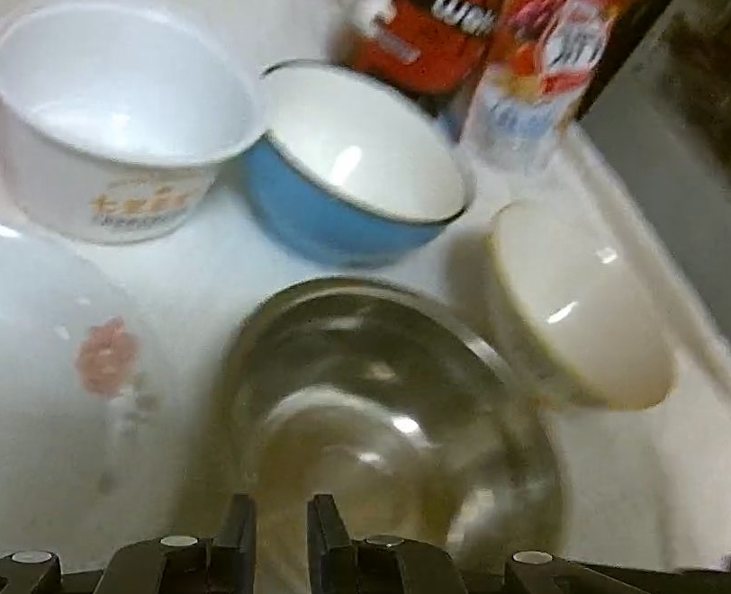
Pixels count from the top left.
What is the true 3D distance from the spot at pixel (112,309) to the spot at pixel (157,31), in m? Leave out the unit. 0.188
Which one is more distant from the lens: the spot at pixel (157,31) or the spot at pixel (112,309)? spot at pixel (157,31)
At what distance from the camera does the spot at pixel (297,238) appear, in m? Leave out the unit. 0.376
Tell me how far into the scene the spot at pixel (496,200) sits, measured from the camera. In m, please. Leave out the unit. 0.559
